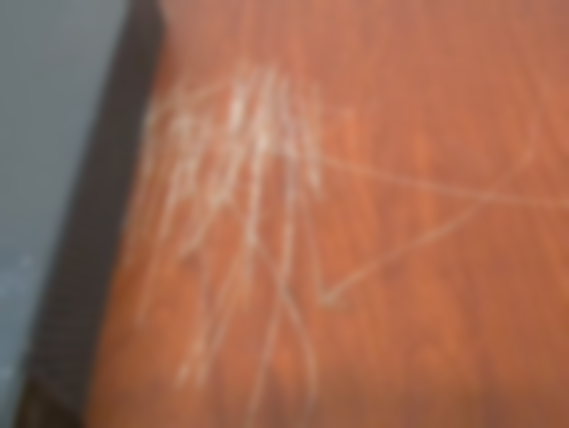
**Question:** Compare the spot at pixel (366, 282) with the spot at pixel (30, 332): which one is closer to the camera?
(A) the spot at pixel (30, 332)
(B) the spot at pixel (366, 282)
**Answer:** (A)

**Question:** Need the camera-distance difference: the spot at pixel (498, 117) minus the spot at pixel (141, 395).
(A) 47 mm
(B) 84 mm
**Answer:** (B)

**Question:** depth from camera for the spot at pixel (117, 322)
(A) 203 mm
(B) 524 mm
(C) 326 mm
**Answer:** (A)

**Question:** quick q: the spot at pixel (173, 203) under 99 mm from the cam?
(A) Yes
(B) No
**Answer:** (B)

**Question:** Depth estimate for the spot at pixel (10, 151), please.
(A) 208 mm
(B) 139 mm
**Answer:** (A)

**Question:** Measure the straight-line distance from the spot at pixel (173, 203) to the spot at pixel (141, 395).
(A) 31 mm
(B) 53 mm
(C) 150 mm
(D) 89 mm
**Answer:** (D)

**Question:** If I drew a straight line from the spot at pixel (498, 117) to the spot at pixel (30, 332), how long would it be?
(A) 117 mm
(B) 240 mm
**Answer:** (B)

